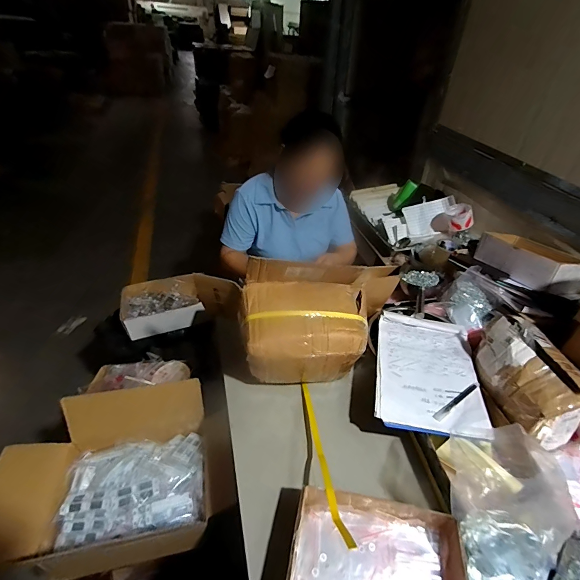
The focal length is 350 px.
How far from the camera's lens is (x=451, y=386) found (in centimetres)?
69.8

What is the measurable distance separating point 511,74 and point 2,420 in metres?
2.413

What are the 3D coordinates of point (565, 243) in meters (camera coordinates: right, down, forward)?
(0.768, -0.129, 0.920)

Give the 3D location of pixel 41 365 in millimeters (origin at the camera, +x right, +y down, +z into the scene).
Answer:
(-1272, 390, 1854)

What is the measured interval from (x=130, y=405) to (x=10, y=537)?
0.296 metres

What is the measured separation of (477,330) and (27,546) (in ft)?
3.415

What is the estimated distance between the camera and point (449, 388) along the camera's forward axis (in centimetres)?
69.6

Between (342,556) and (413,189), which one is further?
(413,189)

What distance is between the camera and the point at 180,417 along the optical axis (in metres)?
0.878

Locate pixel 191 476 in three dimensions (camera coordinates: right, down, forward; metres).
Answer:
(-0.222, 0.427, 0.799)

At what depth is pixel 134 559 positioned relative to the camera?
0.732 m

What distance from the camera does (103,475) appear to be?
80.1cm

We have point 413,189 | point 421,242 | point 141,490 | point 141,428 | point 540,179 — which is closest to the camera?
point 141,490

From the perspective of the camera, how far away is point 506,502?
21.72 inches

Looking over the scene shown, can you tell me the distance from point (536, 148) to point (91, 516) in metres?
1.492

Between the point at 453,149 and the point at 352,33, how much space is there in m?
1.481

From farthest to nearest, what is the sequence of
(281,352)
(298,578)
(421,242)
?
(421,242)
(281,352)
(298,578)

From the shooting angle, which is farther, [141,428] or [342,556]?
[141,428]

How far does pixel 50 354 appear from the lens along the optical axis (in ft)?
6.231

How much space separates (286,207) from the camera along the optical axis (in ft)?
3.881

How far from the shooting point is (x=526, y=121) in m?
1.034

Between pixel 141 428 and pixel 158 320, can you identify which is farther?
pixel 158 320

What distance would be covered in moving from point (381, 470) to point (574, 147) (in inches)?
38.84
